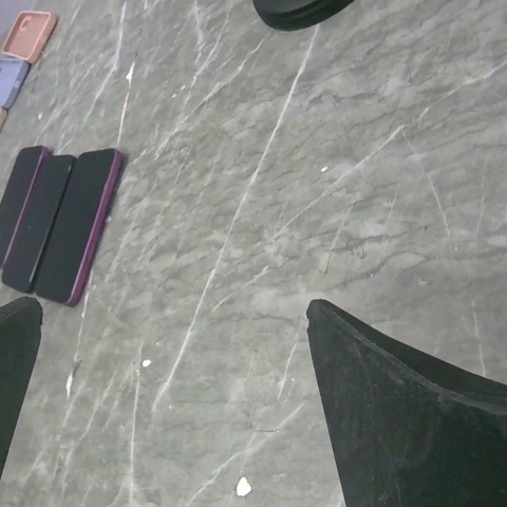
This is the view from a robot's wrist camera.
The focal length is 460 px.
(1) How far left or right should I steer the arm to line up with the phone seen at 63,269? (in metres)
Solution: 0.107 metres to the left
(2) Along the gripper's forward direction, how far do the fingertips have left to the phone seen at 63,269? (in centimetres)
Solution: around 16.9 centimetres
